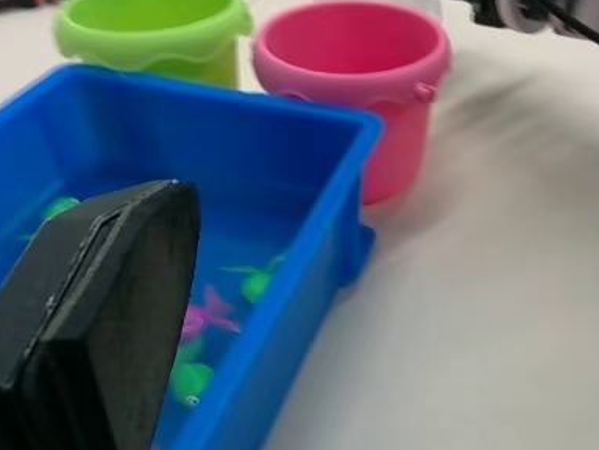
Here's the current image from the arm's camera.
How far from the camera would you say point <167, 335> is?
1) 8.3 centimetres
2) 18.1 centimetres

1

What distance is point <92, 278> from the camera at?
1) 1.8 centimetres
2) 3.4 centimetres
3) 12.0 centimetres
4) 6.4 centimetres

4

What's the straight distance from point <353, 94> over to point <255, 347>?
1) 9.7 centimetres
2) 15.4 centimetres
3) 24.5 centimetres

2

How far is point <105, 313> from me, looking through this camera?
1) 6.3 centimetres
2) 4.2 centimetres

1

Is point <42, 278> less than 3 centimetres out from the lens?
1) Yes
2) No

2

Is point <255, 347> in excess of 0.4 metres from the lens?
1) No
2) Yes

1

